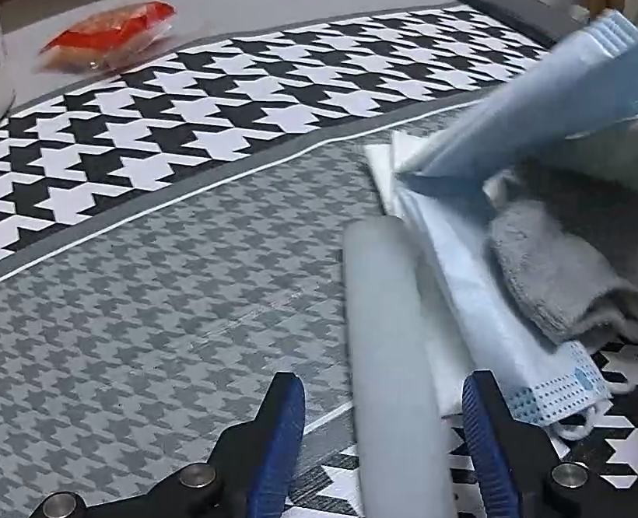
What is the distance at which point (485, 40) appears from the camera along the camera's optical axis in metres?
0.308

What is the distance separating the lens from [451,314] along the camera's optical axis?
0.144 m

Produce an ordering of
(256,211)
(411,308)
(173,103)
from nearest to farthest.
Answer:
1. (411,308)
2. (256,211)
3. (173,103)

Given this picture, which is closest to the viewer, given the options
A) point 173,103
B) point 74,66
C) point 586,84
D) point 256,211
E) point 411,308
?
point 586,84

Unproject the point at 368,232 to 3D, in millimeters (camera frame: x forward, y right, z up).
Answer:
(166, 17, 9)

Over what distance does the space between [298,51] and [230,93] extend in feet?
0.204

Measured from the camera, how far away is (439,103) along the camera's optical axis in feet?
0.789

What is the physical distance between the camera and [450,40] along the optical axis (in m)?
0.301

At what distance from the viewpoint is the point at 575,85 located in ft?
0.373

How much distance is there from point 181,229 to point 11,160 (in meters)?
0.114

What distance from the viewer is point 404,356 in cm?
13.5

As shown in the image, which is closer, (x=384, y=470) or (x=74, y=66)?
(x=384, y=470)

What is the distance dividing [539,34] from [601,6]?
6.648 feet

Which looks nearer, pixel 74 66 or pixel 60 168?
pixel 60 168

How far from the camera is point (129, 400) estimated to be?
13.0 cm

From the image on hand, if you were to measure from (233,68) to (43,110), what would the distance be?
0.113 metres

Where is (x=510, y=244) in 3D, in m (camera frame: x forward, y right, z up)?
(0.132, 0.056, 0.004)

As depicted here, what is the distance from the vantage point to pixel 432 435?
0.122 metres

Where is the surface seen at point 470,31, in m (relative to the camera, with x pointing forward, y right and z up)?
(0.317, 0.109, 0.171)

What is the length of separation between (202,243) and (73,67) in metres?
0.189

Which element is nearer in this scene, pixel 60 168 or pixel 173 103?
pixel 60 168

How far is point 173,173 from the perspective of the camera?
0.195m

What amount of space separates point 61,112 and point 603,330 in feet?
0.899
